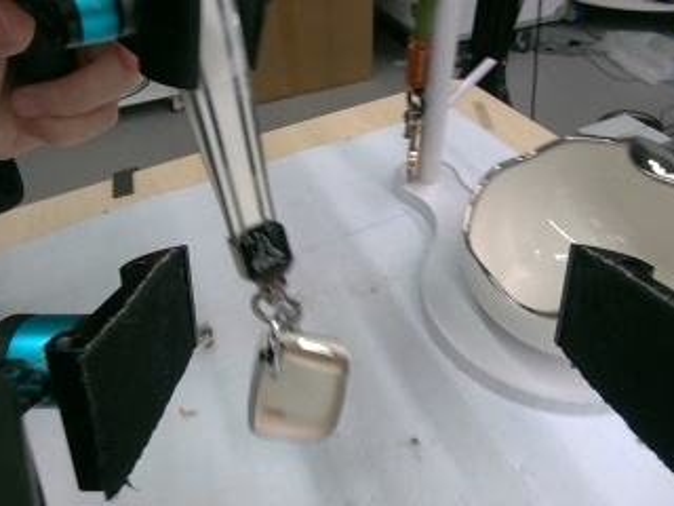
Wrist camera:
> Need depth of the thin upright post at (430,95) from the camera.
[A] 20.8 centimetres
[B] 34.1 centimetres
[B] 34.1 centimetres
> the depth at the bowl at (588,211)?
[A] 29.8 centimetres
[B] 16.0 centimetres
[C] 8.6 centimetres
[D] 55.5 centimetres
[A] 29.8 centimetres
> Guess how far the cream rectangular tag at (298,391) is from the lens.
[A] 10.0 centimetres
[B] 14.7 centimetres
[B] 14.7 centimetres
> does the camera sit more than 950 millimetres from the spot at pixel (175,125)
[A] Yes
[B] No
[A] Yes
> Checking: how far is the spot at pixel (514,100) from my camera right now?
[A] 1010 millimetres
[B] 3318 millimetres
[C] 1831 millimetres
[C] 1831 millimetres
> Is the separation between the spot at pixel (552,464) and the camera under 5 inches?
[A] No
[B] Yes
[A] No
